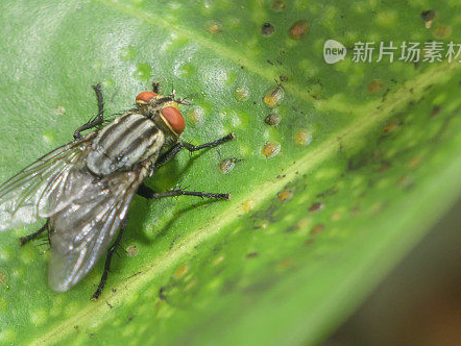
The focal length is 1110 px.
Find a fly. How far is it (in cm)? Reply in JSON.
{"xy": [94, 186], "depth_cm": 6.2}
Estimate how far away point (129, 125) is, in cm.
6.0
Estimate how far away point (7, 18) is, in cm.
5.7
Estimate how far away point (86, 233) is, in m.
0.06
